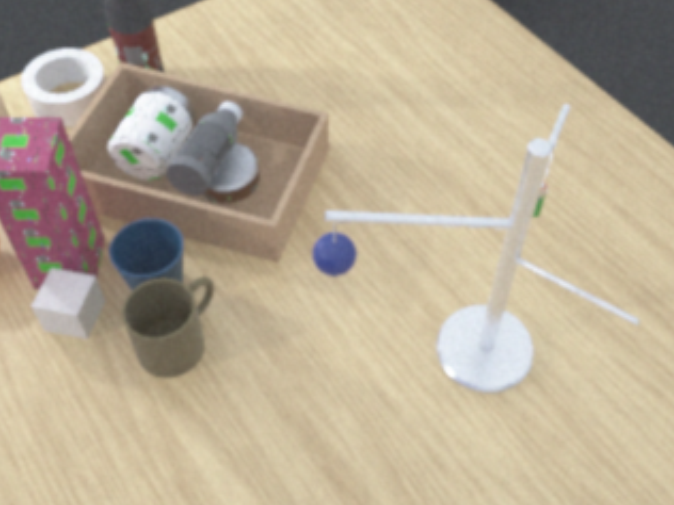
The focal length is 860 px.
Okay, the box seen at (39, 197) versus the bottle seen at (129, 11): which one's closer to the camera? Return JSON.
Answer: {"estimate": "box"}
Okay, pixel (276, 220) versus the ball seen at (333, 254): which one's closer to the camera? Return JSON.
Answer: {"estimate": "ball seen at (333, 254)"}
Okay, the cup seen at (148, 252) versus pixel (451, 218): which one's closer to the camera? Return JSON.
Answer: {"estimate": "pixel (451, 218)"}
Okay, pixel (295, 205) versus pixel (374, 77): which one's closer to the camera? Return JSON.
Answer: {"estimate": "pixel (295, 205)"}
